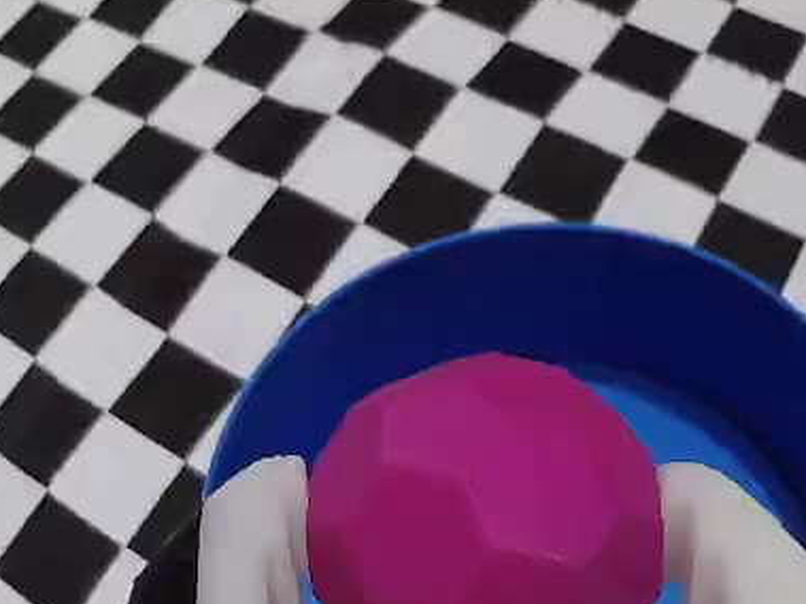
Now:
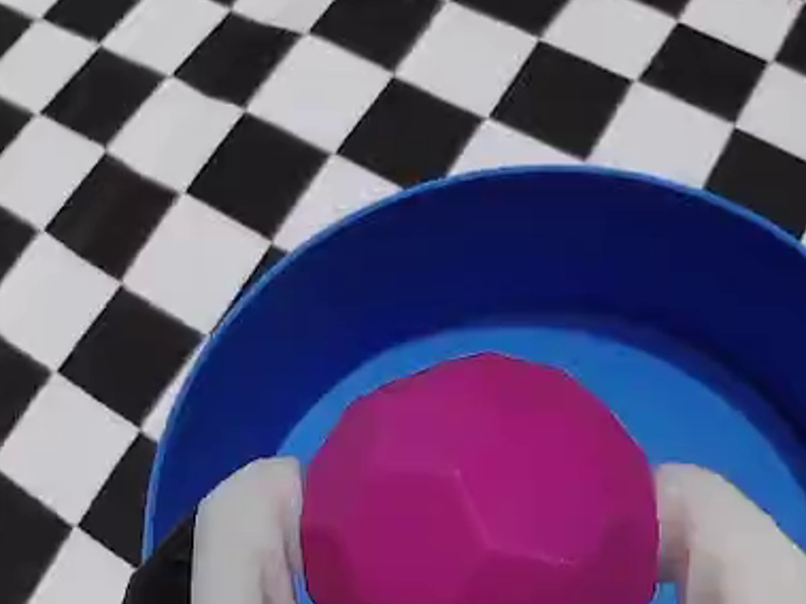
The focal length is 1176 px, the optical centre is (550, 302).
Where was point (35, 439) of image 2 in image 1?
[87, 469]
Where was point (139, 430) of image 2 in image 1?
[184, 463]
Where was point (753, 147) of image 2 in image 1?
[735, 218]
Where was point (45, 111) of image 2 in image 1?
[95, 180]
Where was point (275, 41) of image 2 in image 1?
[305, 122]
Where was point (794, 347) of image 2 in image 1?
[768, 386]
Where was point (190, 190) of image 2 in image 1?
[230, 253]
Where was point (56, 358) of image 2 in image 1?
[107, 399]
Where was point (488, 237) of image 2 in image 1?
[499, 290]
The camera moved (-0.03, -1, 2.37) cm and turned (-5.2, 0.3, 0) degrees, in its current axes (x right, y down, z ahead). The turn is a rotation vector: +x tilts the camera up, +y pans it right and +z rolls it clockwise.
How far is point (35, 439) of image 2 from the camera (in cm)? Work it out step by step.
In image 1: (87, 469)
Lens distortion: too large to triangulate
Estimated depth ≈ 17.7 cm
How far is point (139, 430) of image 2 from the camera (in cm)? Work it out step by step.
In image 1: (184, 463)
Lens distortion: too large to triangulate
Estimated depth ≈ 17.9 cm
